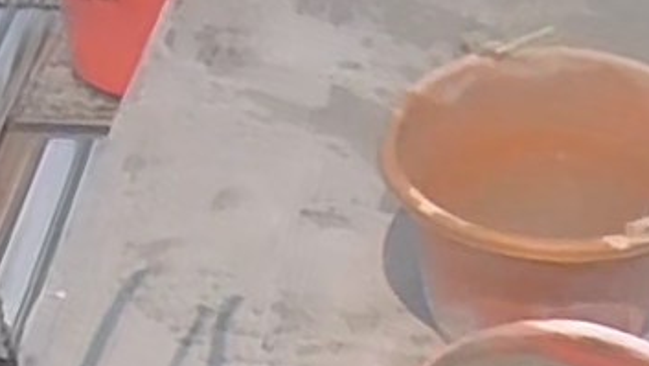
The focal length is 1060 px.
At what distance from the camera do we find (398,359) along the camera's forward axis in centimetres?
94.5

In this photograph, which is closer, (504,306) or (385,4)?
(504,306)

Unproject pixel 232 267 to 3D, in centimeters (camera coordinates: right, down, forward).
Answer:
(-9.1, 8.3, 105.1)

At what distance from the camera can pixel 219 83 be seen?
1.328 m

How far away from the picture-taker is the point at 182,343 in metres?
0.970

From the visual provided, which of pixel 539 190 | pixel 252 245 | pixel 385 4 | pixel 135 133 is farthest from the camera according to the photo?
pixel 385 4

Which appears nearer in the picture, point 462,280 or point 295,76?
point 462,280

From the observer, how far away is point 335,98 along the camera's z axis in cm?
128.4

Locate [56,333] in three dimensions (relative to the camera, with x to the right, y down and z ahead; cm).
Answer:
(-25.6, 14.3, 101.9)

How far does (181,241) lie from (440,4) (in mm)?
596

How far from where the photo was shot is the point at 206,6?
1.490 m

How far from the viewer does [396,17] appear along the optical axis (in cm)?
148.1

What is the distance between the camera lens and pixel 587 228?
95.6cm

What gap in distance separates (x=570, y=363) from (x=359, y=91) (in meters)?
0.617

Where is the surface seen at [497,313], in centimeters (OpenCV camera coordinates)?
(13.9, 10.5, 85.5)

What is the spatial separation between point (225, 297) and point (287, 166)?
0.715ft

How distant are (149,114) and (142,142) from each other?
0.230ft

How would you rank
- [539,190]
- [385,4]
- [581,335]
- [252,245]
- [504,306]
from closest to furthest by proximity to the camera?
[581,335] → [504,306] → [539,190] → [252,245] → [385,4]

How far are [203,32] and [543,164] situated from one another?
632 mm

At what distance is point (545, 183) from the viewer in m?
0.954

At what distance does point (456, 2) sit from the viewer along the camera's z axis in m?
1.482

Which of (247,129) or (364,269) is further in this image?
(247,129)

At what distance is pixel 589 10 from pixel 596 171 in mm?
760
